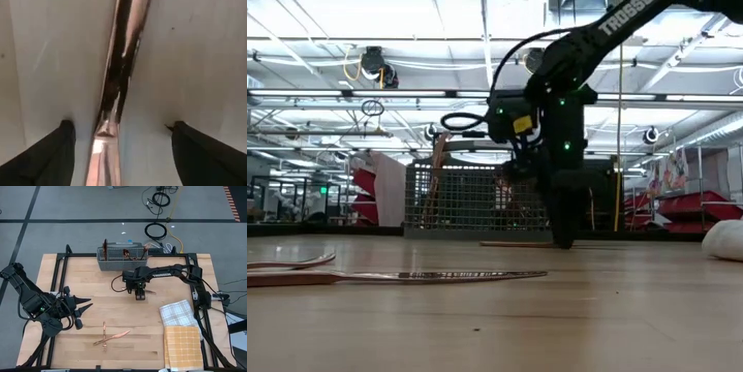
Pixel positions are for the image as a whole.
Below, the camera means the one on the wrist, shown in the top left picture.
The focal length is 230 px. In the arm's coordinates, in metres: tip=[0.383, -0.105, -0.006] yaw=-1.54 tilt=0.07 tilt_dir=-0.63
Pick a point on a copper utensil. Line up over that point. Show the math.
Copper utensil: pixel (118, 84)
Where the gripper would land: (120, 128)
Offset right in the image ≈ -0.002 m
Offset up in the image ≈ 0.022 m
Image right, in the arm's axes = (cos(yaw), sin(yaw)) = (cos(-1.54), sin(-1.54)) = (0.031, -1.000)
Image up, in the arm's axes = (-sin(yaw), cos(yaw)) = (1.000, 0.031)
Move = offset right · image right + offset up · image up = -0.002 · (0.031, -1.000) + 0.022 · (1.000, 0.031) = (0.022, 0.003) m
Goal = tip + move = (0.383, -0.105) + (0.022, 0.003) = (0.405, -0.102) m
Length of the move = √(0.022² + 0.003²) = 0.022 m
Lined up to begin with (within 0.02 m)? 0.022 ≥ 0.02, so no
